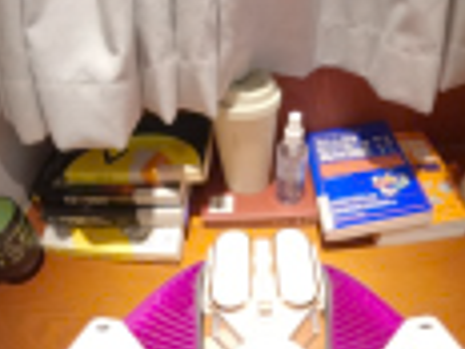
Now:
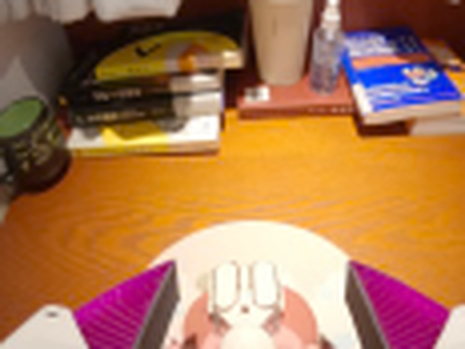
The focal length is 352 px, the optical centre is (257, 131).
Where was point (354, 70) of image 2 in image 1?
[322, 178]
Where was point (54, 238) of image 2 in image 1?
[29, 331]
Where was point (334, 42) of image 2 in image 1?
[297, 157]
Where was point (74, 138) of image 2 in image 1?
[47, 235]
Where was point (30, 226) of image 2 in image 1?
[8, 315]
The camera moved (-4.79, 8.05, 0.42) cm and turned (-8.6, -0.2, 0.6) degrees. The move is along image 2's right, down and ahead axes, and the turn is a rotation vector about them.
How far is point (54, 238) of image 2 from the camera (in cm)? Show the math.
In image 1: (29, 331)
Lens distortion: too large to triangulate
Depth by eye ≈ 34.5 cm
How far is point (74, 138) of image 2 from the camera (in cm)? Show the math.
In image 1: (47, 235)
Lens distortion: too large to triangulate
Depth by eye ≈ 44.4 cm
